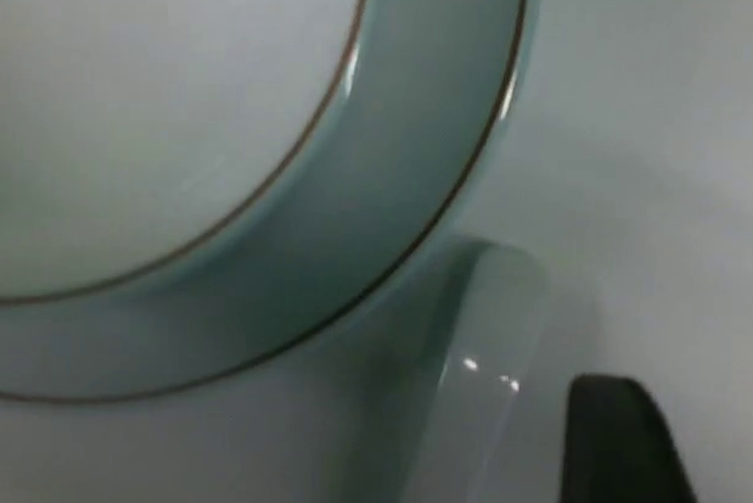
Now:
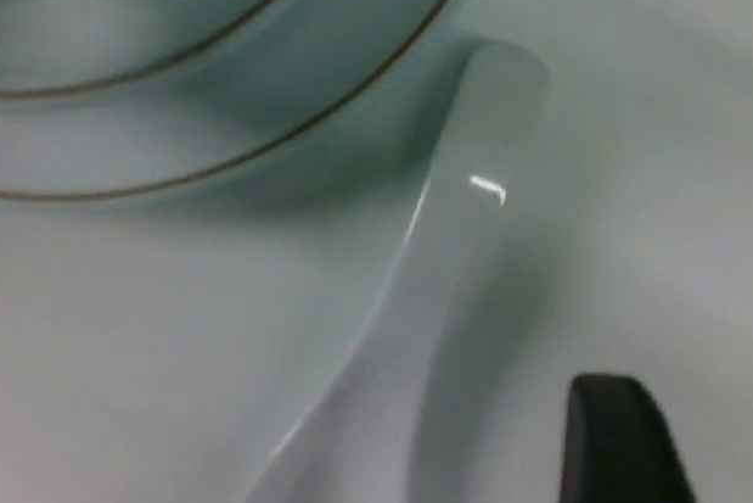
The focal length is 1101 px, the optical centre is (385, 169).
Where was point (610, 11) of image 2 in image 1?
[603, 211]
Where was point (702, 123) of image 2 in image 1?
[695, 315]
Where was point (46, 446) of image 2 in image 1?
out of view
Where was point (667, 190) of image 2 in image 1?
[665, 380]
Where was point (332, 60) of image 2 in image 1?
[344, 260]
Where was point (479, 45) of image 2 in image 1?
[482, 244]
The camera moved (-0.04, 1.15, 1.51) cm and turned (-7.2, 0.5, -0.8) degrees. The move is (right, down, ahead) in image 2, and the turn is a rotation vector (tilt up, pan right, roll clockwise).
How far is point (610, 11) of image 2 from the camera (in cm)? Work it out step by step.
Match in image 1: (603, 211)
Lens distortion: small
Without the rotation = (603, 211) rotated by (7.2, -0.5, 0.8) degrees = (594, 75)
Shift in y = 75 - 11 = 64 px
Pixels from centre = 75 - 169 = -94 px
Depth = (focal length * move down - pixels from centre * move ahead) / shift = (1101 * 1.15 - (-94) * 1.51) / 64 = (1266.15 - (-141.94)) / 64 = 1408.09 / 64 = 22.0 cm
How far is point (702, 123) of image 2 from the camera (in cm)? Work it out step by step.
Match in image 1: (695, 315)
Lens distortion: small
Without the rotation = (695, 315) rotated by (7.2, -0.5, 0.8) degrees = (681, 180)
Shift in y = 180 - 123 = 57 px
Pixels from centre = 180 - 169 = 11 px
Depth = (focal length * move down - pixels from centre * move ahead) / shift = (1101 * 1.15 - 11 * 1.51) / 57 = (1266.15 - 16.61) / 57 = 1249.54 / 57 = 21.9 cm
